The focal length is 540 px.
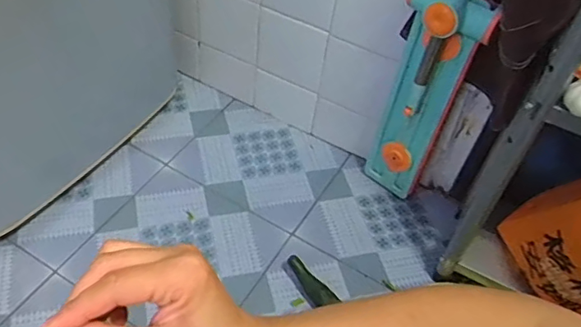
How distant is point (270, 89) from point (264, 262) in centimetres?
39.3

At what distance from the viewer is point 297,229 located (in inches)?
40.14

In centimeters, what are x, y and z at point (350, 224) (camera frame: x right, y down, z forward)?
(11.5, 11.7, 104.8)

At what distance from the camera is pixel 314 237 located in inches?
39.95

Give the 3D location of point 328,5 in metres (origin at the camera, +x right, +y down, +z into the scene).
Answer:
(0.066, -0.277, 0.953)

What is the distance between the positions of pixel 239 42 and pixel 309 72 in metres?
0.166

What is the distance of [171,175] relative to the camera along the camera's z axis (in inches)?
42.10

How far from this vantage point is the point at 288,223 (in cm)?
102.7

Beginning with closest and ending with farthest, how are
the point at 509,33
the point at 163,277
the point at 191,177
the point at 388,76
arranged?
the point at 163,277 → the point at 509,33 → the point at 388,76 → the point at 191,177

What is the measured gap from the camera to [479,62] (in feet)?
2.759

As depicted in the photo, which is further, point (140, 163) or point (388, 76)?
point (140, 163)

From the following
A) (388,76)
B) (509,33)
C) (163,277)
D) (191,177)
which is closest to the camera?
(163,277)

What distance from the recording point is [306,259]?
3.220ft

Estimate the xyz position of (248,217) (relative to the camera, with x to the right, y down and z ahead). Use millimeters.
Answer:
(-80, 102, 1027)

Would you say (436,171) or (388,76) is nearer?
(388,76)

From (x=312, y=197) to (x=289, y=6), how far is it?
0.367 metres

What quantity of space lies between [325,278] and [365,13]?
46.1 centimetres

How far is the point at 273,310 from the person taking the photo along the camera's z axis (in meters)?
0.921

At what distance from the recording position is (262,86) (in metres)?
1.176

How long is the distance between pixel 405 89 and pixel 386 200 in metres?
0.264

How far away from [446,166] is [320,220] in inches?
10.78

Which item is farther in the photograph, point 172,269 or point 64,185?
point 64,185

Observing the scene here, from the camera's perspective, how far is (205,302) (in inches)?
11.70
